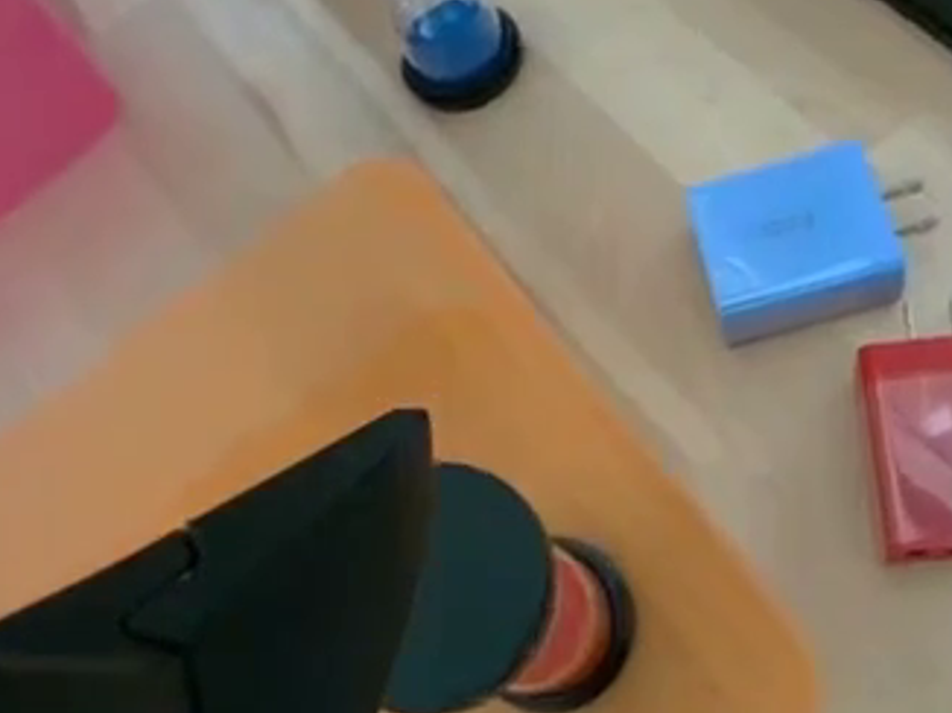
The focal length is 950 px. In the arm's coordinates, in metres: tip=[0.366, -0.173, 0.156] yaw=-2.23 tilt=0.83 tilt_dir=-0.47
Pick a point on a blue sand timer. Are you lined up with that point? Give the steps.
Blue sand timer: pixel (462, 48)
Going straight down, the gripper lands at: (784, 626)
Gap right in the picture: about -0.098 m
Gap up in the picture: about 0.196 m
Picture right, in the arm's axes = (cos(yaw), sin(yaw)) = (cos(-2.23), sin(-2.23)) = (-0.612, -0.790)
Picture up, in the arm's axes = (-sin(yaw), cos(yaw)) = (0.790, -0.612)
Move = gap right * picture right + gap up * picture up = -0.098 * (-0.612, -0.790) + 0.196 * (0.790, -0.612) = (0.215, -0.043) m
Target = tip + move = (0.366, -0.173) + (0.215, -0.043) = (0.581, -0.216) m
Length of the move = sqrt(0.215^2 + (-0.043)^2) = 0.219 m
Lined up (within 0.02 m)? 0.219 >= 0.02, so no
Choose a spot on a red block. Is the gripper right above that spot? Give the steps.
Red block: pixel (935, 378)
Going straight down, the gripper lands at: (784, 626)
Gap right in the picture: about 0.045 m
Gap up in the picture: about 0.059 m
Picture right, in the arm's axes = (cos(yaw), sin(yaw)) = (cos(-2.23), sin(-2.23)) = (-0.612, -0.790)
Picture up, in the arm's axes = (-sin(yaw), cos(yaw)) = (0.790, -0.612)
Move = gap right * picture right + gap up * picture up = 0.045 * (-0.612, -0.790) + 0.059 * (0.790, -0.612) = (0.019, -0.072) m
Target = tip + move = (0.366, -0.173) + (0.019, -0.072) = (0.385, -0.245) m
Length of the move = sqrt(0.019^2 + (-0.072)^2) = 0.074 m
Lined up (within 0.02 m)? 0.074 >= 0.02, so no
